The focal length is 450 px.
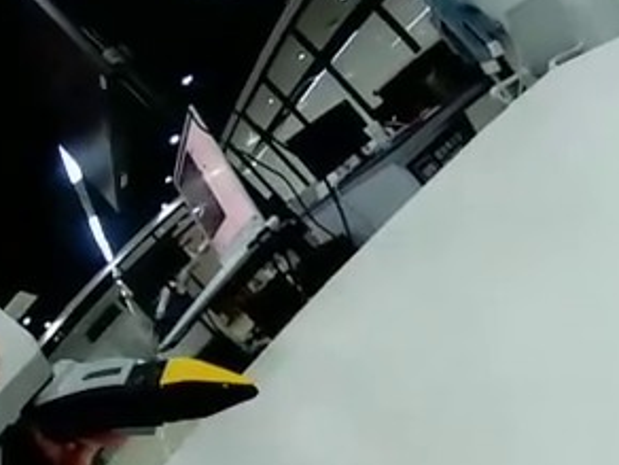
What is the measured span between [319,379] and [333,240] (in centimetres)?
214.6

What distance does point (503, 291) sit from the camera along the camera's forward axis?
255 millimetres

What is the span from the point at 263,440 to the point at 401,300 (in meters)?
0.17

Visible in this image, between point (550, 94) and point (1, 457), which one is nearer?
point (1, 457)

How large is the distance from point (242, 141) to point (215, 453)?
4.74 m

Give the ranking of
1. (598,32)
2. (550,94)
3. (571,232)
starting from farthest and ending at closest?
(598,32) > (550,94) > (571,232)

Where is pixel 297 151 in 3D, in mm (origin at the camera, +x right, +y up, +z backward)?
(-70, 471, -2585)

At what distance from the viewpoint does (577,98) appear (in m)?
0.54

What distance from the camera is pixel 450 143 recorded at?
2.12m

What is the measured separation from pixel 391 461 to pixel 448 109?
212.9cm

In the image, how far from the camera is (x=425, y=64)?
8.932ft

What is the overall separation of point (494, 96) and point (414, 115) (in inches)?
22.23

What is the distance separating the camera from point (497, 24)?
6.705ft

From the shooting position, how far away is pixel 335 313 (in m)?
0.49

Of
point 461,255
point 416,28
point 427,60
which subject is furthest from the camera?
point 416,28

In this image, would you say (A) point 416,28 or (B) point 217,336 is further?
(B) point 217,336

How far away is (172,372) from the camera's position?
0.21m

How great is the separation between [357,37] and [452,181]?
338.5 centimetres

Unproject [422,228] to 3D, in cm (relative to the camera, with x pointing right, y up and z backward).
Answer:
(13.3, 0.8, -52.5)

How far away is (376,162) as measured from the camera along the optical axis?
2.19 meters

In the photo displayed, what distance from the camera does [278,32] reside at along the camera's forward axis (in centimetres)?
392.9

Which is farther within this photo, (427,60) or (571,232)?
(427,60)

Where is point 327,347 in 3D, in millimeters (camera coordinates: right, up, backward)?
(17, -108, -414)
